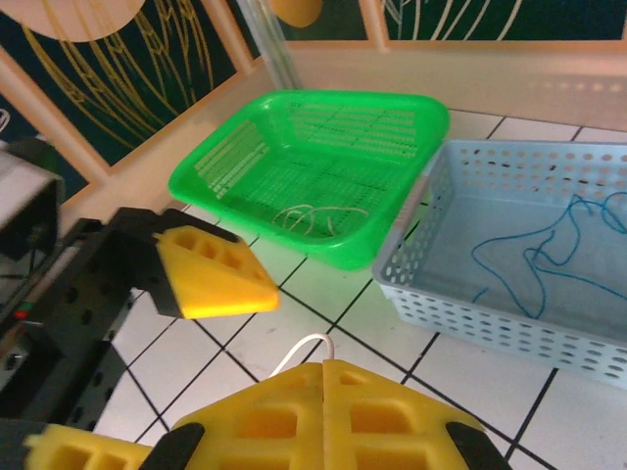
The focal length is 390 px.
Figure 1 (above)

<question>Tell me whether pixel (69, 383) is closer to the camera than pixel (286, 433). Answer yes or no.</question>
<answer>No.</answer>
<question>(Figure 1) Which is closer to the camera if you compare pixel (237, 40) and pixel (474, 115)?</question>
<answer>Pixel (474, 115).</answer>
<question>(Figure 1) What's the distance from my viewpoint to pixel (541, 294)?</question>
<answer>36.9 centimeters.</answer>
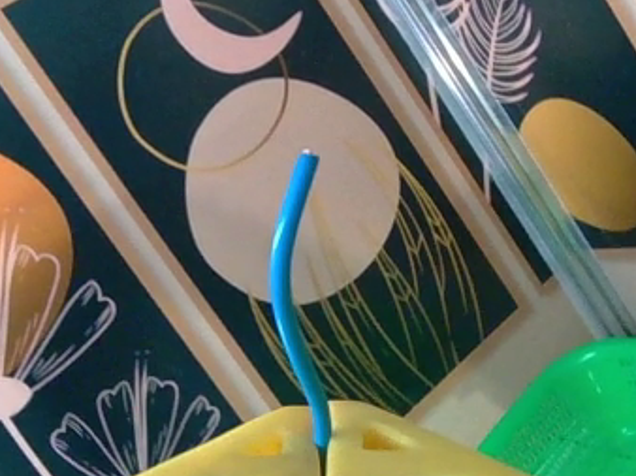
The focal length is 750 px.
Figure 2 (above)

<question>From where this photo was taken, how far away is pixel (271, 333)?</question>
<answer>81.7 centimeters.</answer>
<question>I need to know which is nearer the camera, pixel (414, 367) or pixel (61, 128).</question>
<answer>Pixel (61, 128).</answer>
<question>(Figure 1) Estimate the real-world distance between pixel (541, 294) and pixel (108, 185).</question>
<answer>67.4 centimeters.</answer>
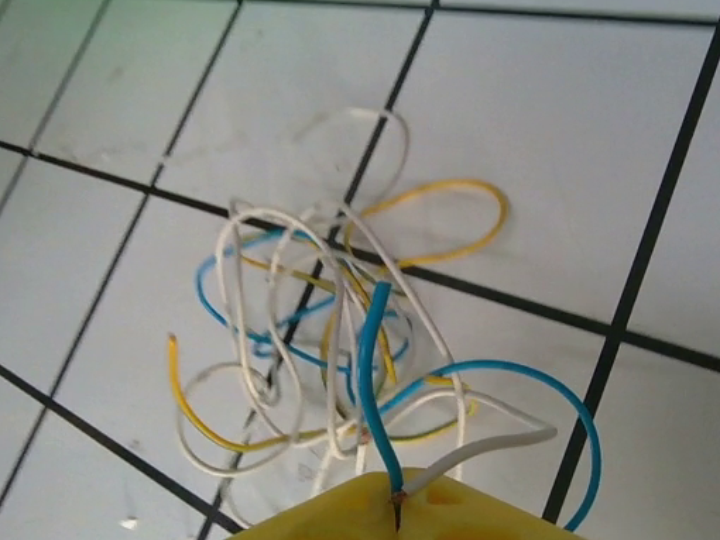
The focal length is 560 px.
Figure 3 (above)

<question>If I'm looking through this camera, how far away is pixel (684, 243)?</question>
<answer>15.0 centimeters.</answer>
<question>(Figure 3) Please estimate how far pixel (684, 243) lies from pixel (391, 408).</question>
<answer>9.6 centimeters.</answer>
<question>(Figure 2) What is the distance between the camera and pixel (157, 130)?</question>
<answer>77.2 centimeters.</answer>
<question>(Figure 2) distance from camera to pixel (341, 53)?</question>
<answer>85.7 centimeters.</answer>
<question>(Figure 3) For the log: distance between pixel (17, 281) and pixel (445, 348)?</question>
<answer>21.7 centimeters.</answer>
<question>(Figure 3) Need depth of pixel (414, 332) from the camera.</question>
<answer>17.6 centimeters.</answer>
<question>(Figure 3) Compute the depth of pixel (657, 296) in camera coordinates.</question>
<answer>14.8 centimeters.</answer>
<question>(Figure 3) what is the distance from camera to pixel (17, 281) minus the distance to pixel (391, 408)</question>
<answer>10.2 centimeters.</answer>
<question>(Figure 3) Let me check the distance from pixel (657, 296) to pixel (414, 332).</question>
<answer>7.1 centimeters.</answer>
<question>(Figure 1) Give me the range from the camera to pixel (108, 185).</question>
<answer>67.8 centimeters.</answer>
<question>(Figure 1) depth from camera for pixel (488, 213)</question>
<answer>45.3 centimeters.</answer>
